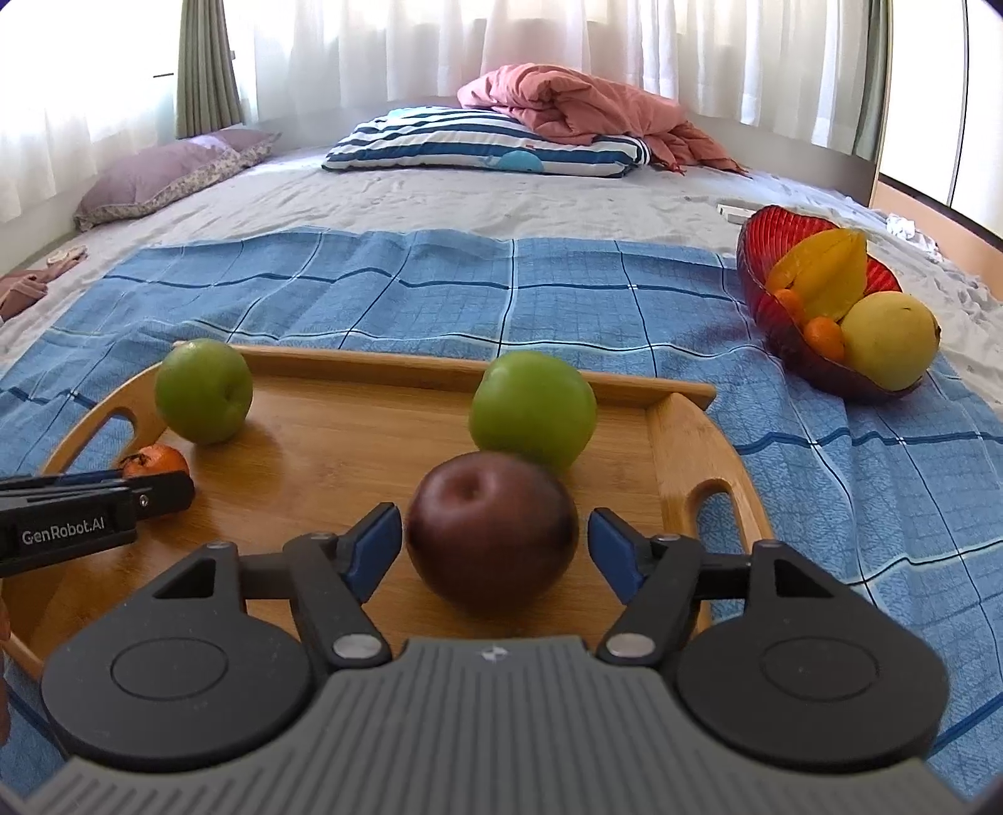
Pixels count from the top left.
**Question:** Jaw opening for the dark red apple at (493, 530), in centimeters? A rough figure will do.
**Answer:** Approx. 6 centimeters.

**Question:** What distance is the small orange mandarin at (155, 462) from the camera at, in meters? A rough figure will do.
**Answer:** Approx. 0.18 meters.

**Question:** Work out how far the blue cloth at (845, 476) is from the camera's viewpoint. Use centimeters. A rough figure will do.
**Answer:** Approx. 21 centimeters.

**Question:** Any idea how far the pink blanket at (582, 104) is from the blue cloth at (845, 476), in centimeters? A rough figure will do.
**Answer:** Approx. 87 centimeters.

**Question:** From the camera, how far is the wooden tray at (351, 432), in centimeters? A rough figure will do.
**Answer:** Approx. 25 centimeters.

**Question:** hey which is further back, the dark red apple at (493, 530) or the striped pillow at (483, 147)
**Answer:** The striped pillow.

